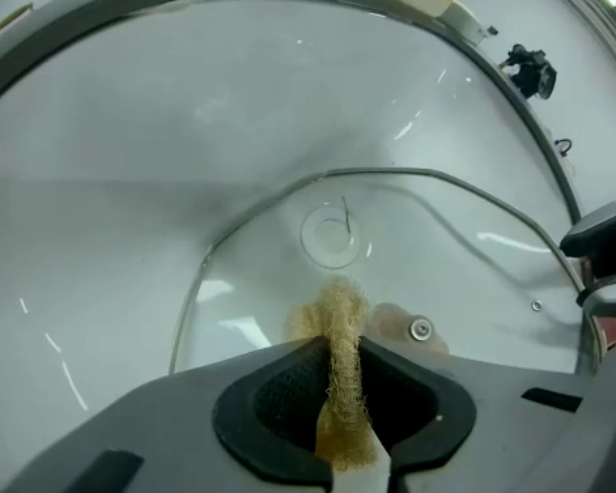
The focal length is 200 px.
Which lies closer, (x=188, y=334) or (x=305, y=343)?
(x=305, y=343)

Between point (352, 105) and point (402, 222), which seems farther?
point (402, 222)

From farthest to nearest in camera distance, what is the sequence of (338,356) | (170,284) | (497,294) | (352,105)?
(497,294) → (352,105) → (170,284) → (338,356)

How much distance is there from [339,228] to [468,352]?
198 mm

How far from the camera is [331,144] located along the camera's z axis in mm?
165

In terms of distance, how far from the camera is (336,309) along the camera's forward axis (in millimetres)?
103

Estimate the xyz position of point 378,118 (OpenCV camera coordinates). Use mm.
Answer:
(68, -130, 169)

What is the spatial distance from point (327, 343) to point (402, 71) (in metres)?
0.226

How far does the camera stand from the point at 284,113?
0.114 m

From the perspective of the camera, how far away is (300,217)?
17.4 cm

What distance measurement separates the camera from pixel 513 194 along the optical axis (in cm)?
16.4

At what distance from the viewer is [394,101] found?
0.523 feet

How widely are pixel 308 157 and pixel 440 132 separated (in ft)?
0.591

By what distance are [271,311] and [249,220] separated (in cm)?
7.3

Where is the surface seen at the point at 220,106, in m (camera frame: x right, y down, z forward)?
(-0.048, -0.072, 0.088)

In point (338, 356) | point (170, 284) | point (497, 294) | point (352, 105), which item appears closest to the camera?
point (338, 356)

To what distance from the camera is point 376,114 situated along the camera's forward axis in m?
0.163

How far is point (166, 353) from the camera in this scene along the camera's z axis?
0.106m

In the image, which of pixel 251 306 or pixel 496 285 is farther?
pixel 496 285

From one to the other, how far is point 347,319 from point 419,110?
24.1 centimetres

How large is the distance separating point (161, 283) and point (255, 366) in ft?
0.292

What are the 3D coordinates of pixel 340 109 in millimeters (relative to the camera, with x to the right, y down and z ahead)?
(24, -111, 138)

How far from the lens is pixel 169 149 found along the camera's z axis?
0.087m
